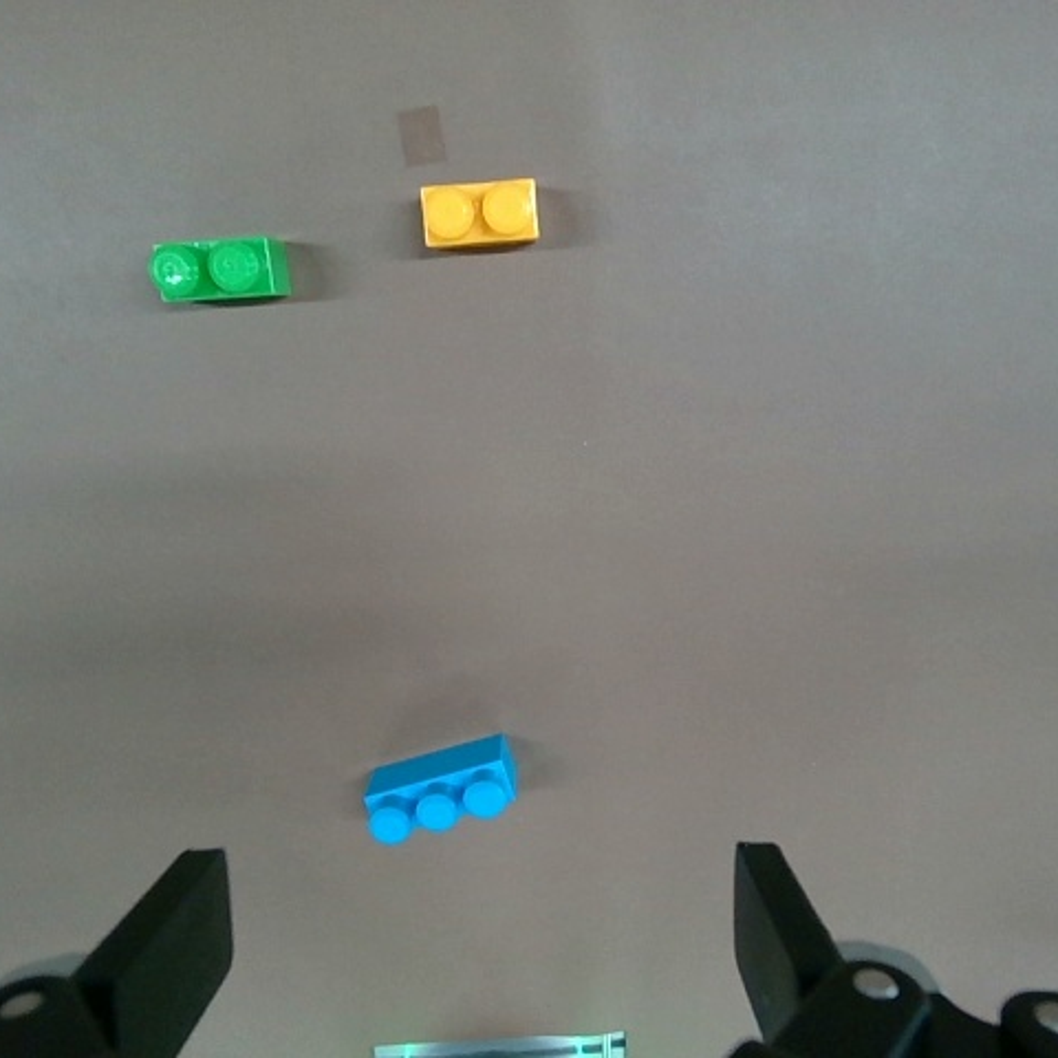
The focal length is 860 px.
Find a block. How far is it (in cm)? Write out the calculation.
Pixel: (437, 787)
Endpoints: (369, 810), (517, 769)
Span in pixels = sqrt((517 - 369)^2 + (810 - 769)^2) = 154 px
Actual span ≈ 9.9 cm
Distance = focal length * actual span / span in pixels = 860 * 9.9 / 154 = 55.3 cm
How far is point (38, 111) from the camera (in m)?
0.477
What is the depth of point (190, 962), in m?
0.135
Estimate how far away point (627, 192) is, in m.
0.497
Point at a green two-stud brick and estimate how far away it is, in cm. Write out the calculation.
Pixel: (221, 270)
Endpoints: (151, 274), (287, 264)
Span in pixels = sqrt((287 - 151)^2 + (274 - 264)^2) = 136 px
Actual span ≈ 7.2 cm
Distance = focal length * actual span / span in pixels = 860 * 7.2 / 136 = 45.5 cm
